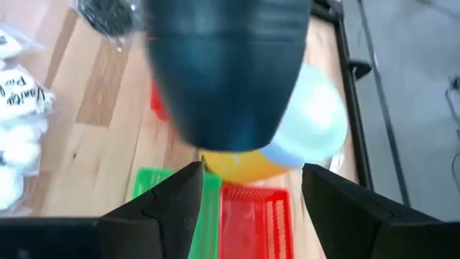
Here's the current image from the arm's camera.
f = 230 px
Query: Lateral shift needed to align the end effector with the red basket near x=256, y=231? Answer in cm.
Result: right: 3.1
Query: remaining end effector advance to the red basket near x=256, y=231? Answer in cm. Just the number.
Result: 20.1
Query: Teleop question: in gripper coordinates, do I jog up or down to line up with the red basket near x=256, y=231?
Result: down
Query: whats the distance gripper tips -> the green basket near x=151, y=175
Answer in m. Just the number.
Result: 0.238
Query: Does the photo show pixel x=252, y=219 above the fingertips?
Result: no
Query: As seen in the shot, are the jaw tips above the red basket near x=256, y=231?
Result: yes
